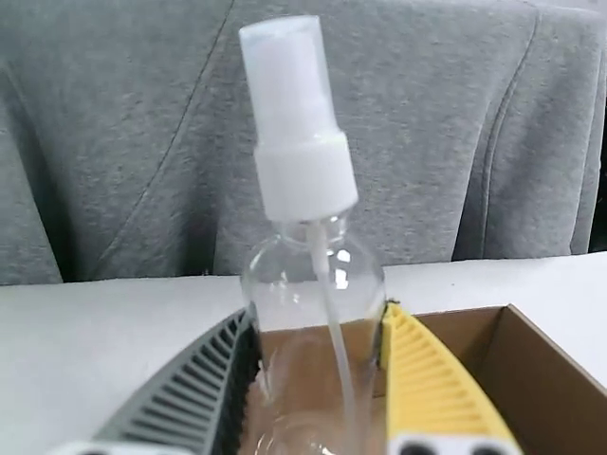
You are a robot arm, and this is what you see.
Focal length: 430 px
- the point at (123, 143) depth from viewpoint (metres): 0.34
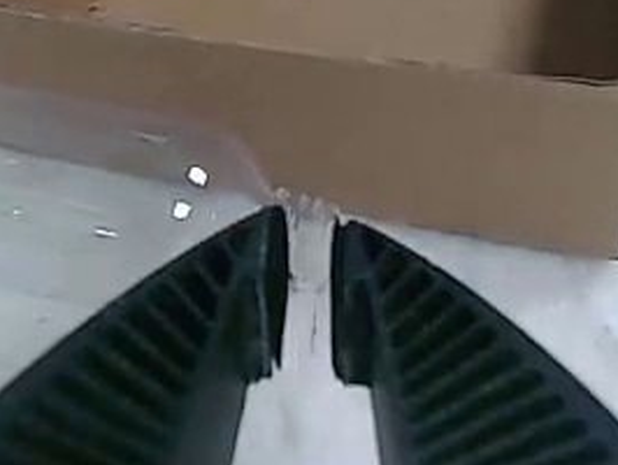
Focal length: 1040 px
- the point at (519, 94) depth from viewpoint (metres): 0.20
